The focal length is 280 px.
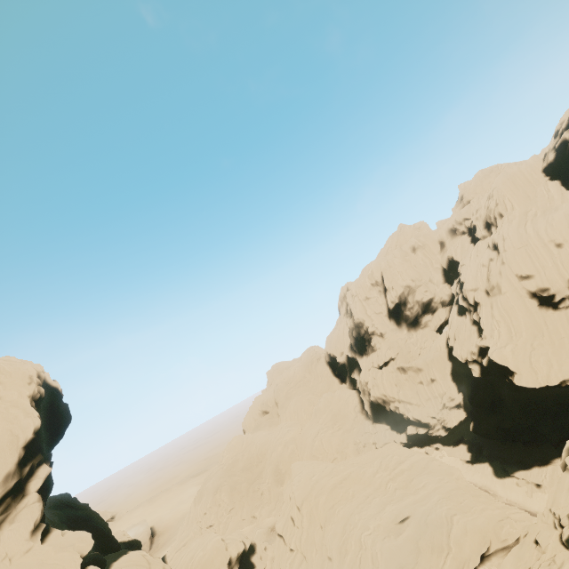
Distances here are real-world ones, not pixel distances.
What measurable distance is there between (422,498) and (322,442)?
3417 cm

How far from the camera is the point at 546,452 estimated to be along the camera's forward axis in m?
44.1

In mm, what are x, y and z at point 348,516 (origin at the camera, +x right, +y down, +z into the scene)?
(8326, 29917, 36750)

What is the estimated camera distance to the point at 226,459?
76.3 metres

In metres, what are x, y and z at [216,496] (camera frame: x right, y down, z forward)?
(-15.93, 49.66, 66.62)

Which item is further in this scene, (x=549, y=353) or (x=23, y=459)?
(x=549, y=353)

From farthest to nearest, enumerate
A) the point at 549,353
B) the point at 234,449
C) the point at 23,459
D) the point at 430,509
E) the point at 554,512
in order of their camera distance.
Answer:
1. the point at 234,449
2. the point at 549,353
3. the point at 430,509
4. the point at 23,459
5. the point at 554,512

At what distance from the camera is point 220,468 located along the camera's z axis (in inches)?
2908

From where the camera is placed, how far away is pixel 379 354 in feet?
216

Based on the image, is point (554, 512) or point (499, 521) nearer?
point (554, 512)

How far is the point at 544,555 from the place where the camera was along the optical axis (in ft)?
59.2

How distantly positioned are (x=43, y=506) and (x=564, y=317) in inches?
2498

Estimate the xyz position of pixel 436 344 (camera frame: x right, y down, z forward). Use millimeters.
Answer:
(32190, 12669, 60062)

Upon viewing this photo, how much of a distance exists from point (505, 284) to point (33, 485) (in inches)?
2419

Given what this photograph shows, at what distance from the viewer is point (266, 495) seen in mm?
66438

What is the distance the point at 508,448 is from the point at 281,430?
4952 cm

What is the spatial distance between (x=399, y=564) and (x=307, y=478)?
620 inches

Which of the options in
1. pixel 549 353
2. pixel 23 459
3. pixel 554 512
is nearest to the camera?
pixel 554 512

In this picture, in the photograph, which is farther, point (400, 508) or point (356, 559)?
point (400, 508)

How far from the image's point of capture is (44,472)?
81.7 ft

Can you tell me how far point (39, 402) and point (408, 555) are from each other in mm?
43401

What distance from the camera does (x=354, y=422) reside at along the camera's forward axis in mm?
72125

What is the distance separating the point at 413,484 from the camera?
3934 cm
